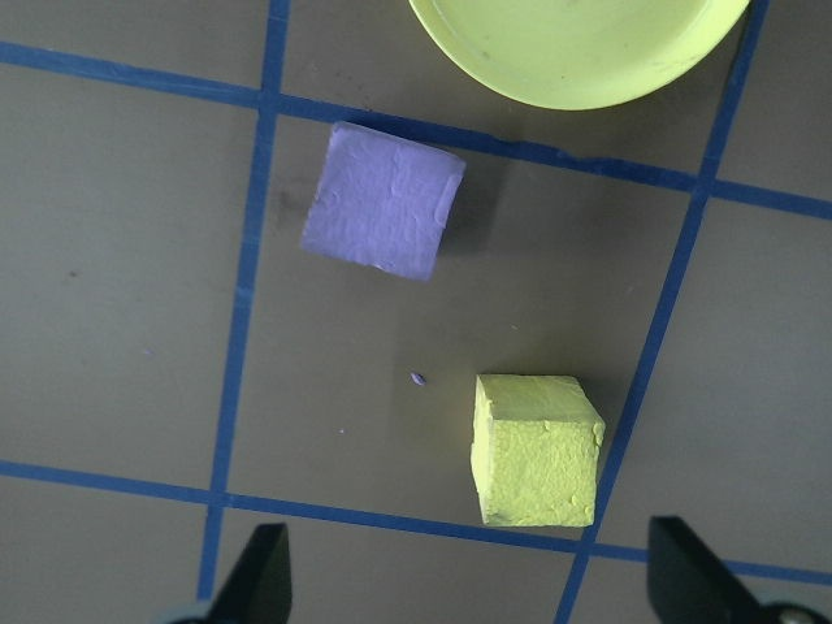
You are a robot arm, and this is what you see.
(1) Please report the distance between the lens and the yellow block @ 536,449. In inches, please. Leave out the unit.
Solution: 11.9
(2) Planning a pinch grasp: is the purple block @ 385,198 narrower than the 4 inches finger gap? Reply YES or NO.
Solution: YES.
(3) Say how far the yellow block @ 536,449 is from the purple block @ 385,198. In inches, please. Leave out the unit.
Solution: 5.7
